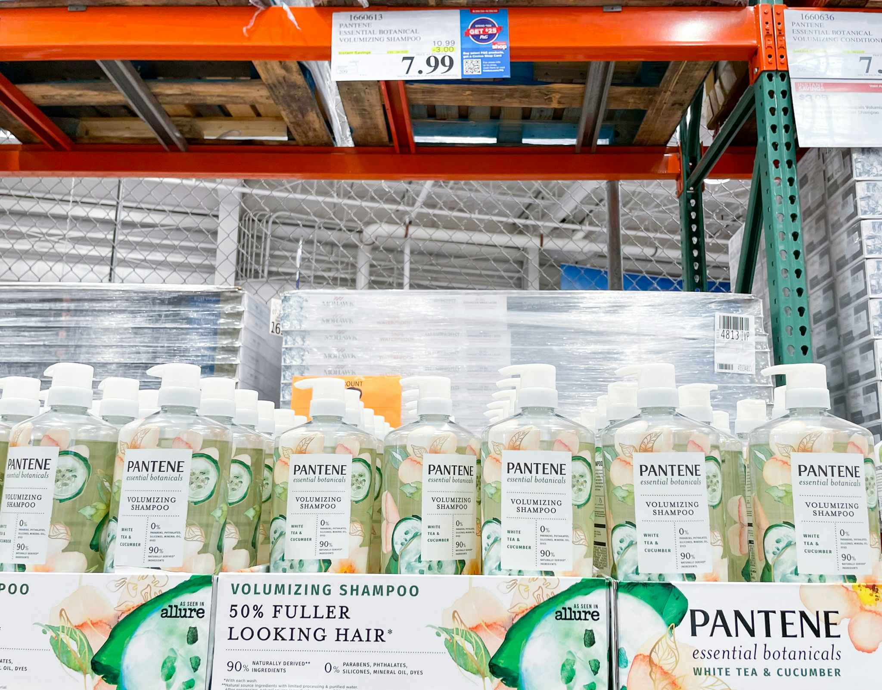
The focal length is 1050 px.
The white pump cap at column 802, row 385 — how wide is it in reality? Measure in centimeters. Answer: Approximately 4.8 centimeters
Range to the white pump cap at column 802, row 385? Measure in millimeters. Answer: Approximately 979 millimeters
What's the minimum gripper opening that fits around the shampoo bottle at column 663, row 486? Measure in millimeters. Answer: Approximately 100 millimeters
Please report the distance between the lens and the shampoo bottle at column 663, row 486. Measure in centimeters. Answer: Approximately 92.1 centimeters
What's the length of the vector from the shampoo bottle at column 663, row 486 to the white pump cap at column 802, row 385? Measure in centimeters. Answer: Approximately 17.7 centimeters
